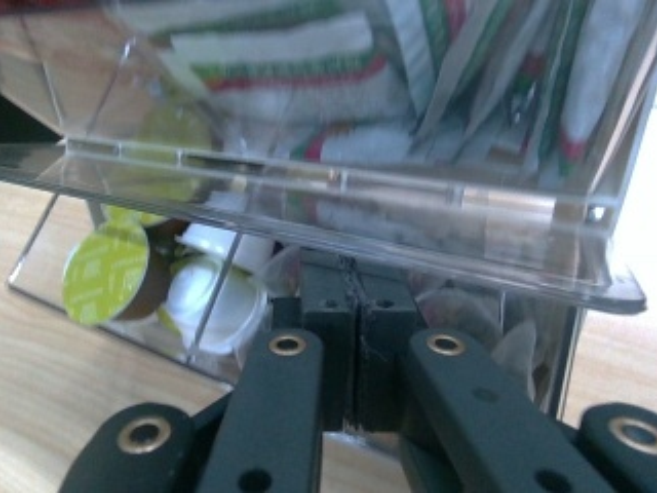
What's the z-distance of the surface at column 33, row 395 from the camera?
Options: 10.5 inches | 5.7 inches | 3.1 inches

10.5 inches

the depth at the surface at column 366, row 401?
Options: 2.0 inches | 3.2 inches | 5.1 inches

3.2 inches

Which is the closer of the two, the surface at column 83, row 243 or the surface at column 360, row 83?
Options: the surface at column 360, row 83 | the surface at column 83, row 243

the surface at column 360, row 83

